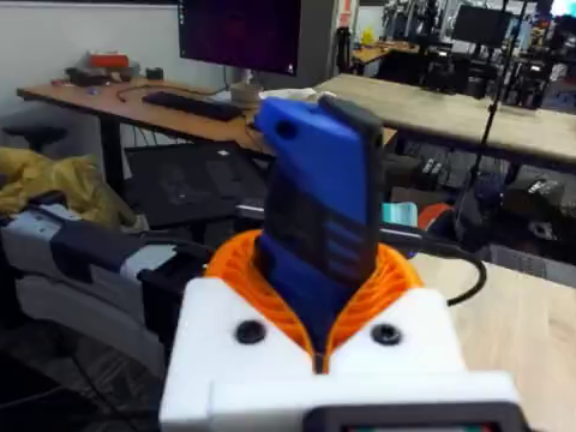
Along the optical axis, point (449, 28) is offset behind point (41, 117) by 2.40 m.
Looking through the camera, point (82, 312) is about 0.44 m away.
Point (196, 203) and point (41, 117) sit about 1.42 m from each other.
